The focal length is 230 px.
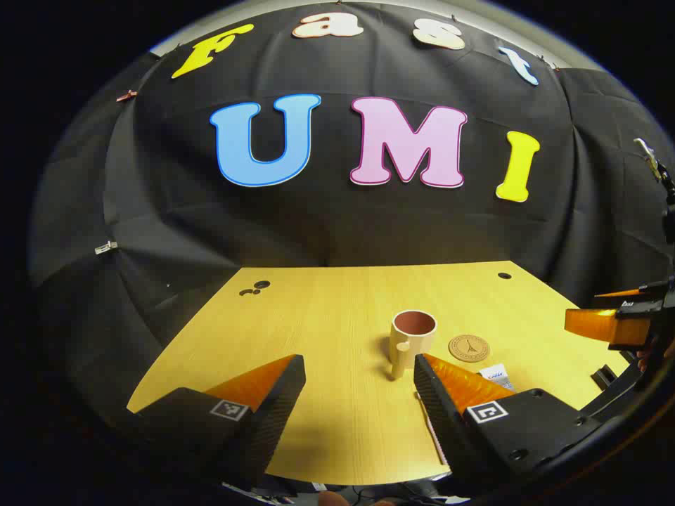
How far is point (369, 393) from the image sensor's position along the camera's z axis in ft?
0.95

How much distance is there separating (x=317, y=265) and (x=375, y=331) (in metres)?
0.40

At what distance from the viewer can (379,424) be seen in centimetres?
22.7

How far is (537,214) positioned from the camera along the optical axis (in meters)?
0.60

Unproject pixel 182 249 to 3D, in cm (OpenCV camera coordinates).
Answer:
(-57.5, -2.0, 68.9)

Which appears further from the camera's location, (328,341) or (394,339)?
(328,341)

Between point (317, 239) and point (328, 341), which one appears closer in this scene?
point (328, 341)

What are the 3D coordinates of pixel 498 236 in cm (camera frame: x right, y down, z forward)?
(59.1, -7.5, 67.5)

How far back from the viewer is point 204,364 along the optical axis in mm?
340

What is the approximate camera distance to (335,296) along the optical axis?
58.1cm

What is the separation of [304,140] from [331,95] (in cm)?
17.1

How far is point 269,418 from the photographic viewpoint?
0.07 meters

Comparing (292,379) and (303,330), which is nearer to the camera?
(292,379)

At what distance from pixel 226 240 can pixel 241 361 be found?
0.50 metres

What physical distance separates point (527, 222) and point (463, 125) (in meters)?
0.49

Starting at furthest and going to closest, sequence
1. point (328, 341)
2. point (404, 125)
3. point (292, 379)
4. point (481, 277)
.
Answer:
point (481, 277)
point (404, 125)
point (328, 341)
point (292, 379)

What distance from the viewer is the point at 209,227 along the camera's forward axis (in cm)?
69.0

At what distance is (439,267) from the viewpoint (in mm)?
713

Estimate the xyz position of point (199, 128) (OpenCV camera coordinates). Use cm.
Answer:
(-44.4, -43.5, 49.9)

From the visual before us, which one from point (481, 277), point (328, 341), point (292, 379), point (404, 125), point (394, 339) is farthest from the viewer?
point (481, 277)

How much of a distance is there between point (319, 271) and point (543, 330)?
684mm

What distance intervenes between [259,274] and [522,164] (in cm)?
99.4

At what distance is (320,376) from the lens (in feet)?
1.08
